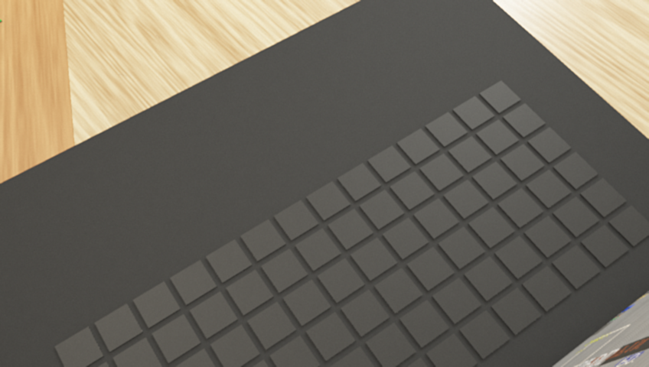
Operator: How much distance separates the camera from the surface at column 618, row 242?
Robot: About 312mm
Operator: I want to know how far the surface at column 90, row 169 is from the camera.
Robot: About 334mm
Operator: Give me the range from the camera to the surface at column 513, row 44.
Robot: About 376mm
Operator: Depth reading at the surface at column 242, row 312?
Robot: About 295mm
Operator: Which of the surface at column 595, row 195 or the surface at column 558, row 56 is the shorter distance from the camera?
Robot: The surface at column 595, row 195
Operator: What is the depth value of the surface at column 326, row 136?
Robot: About 344mm
